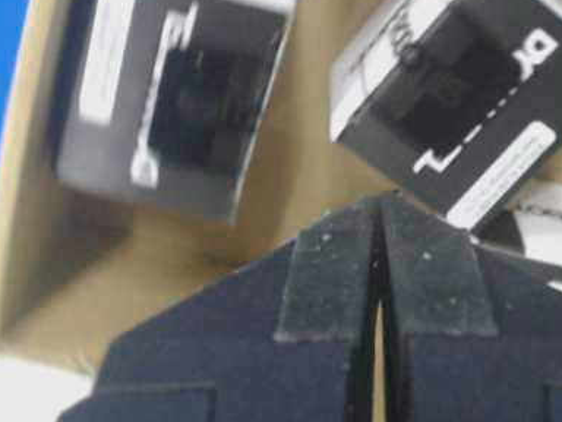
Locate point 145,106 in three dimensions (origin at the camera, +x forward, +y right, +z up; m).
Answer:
(0.235, -0.033, 0.026)

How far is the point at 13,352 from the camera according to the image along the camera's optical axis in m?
0.253

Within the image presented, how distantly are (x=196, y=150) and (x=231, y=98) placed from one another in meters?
0.017

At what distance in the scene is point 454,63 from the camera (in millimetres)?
225

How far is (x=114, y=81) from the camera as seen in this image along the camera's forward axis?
232mm

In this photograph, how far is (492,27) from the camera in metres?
0.220

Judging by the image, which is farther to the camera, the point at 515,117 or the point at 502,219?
the point at 502,219

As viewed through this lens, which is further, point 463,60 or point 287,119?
point 287,119

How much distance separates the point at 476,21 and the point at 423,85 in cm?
2.0

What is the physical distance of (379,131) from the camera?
0.234 m

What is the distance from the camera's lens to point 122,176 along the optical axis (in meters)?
0.244

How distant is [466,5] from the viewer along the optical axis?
0.716 feet

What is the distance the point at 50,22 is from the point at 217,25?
0.125 feet

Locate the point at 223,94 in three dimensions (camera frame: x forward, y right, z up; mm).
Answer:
(233, -14, 28)

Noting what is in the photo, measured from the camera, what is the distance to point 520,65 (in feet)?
0.735

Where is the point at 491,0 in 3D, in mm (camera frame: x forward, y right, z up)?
(218, 49, 49)

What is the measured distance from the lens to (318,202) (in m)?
0.305

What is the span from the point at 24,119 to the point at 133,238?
0.326 ft

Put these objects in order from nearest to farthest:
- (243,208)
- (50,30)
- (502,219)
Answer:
(50,30) → (502,219) → (243,208)

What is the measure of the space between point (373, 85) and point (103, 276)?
11.5 cm

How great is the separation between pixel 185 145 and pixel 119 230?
82mm

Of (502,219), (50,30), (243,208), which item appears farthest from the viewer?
(243,208)

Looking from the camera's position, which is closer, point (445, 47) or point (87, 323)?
point (445, 47)
